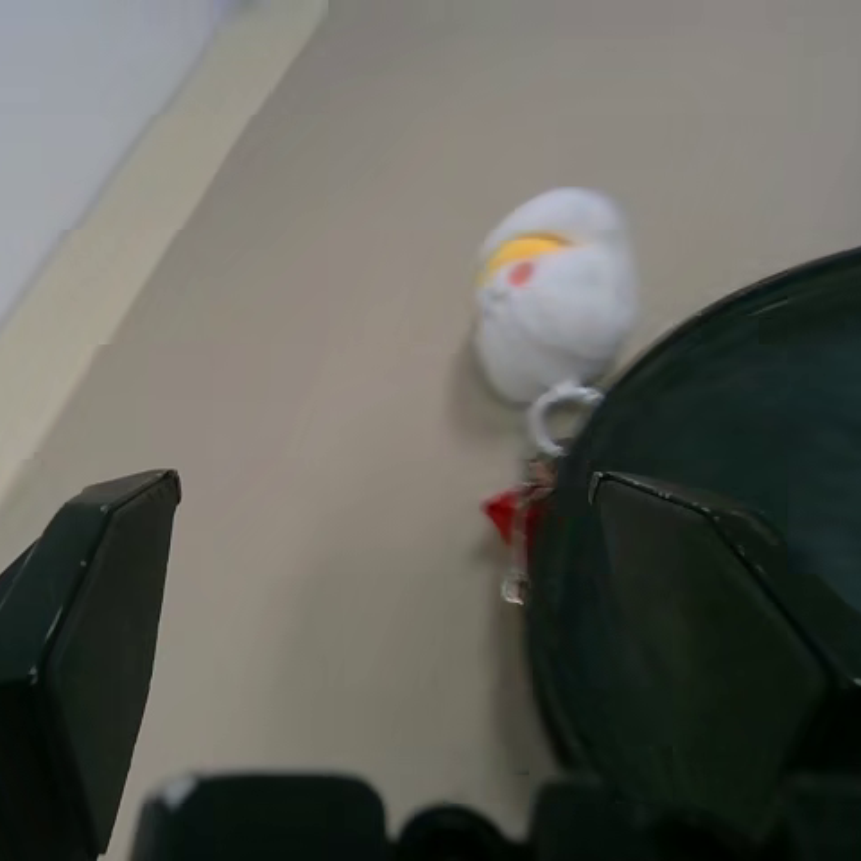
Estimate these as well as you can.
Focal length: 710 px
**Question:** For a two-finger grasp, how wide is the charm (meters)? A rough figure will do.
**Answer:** 0.05 metres.

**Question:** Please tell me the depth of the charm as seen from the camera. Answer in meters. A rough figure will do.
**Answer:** 0.22 metres.

